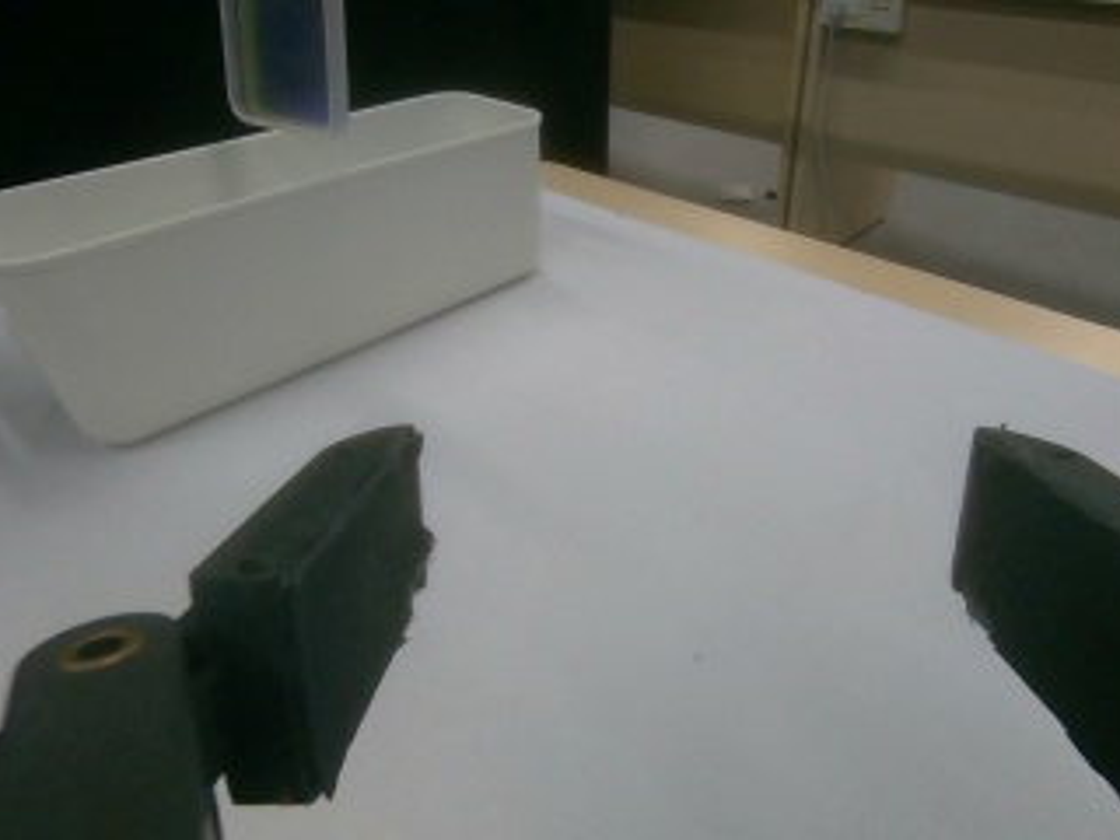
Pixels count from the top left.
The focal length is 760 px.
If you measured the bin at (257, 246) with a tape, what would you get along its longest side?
It's 25.9 cm long.
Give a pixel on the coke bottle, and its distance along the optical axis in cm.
I can't see the coke bottle here.
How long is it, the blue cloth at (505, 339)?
I don't see any blue cloth in this image.
